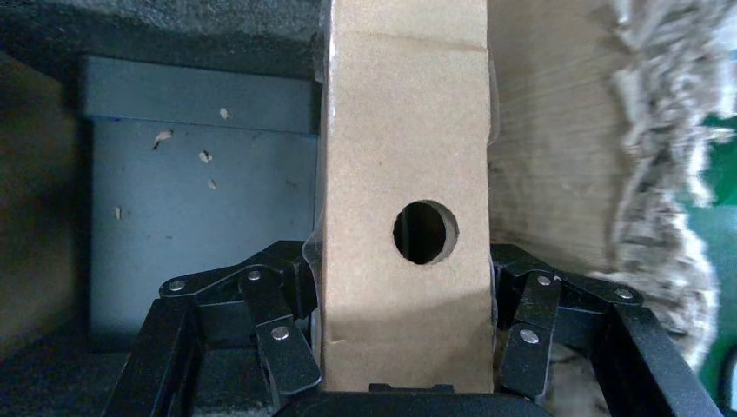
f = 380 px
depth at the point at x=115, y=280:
0.281 metres
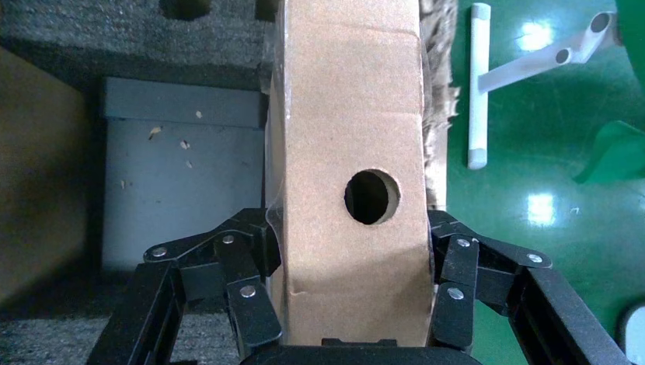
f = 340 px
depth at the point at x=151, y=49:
0.276 metres
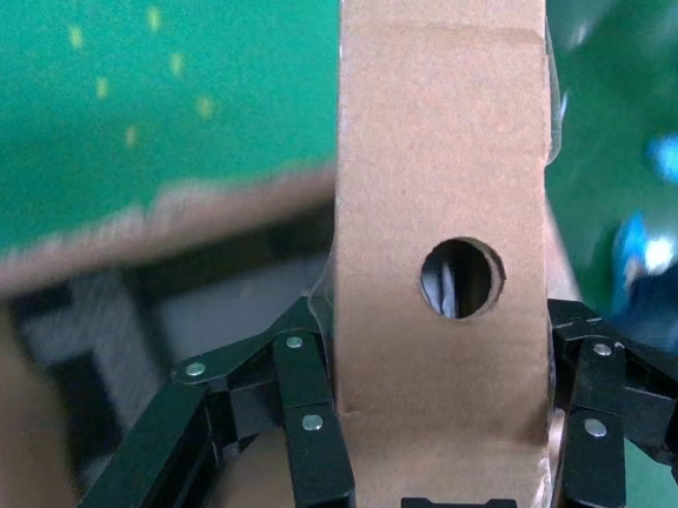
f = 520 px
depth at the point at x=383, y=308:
0.117 metres
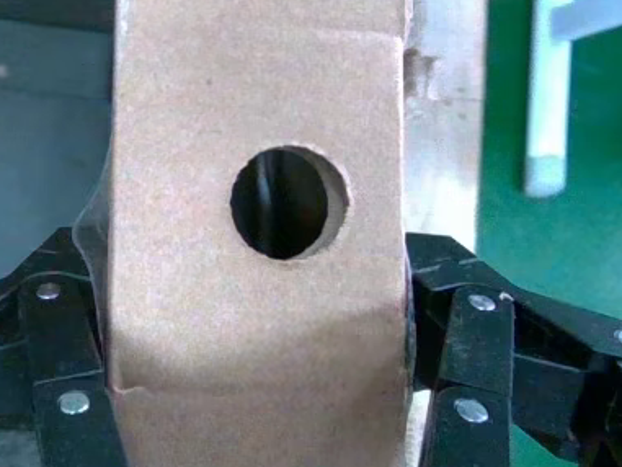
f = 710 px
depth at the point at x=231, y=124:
0.116 metres
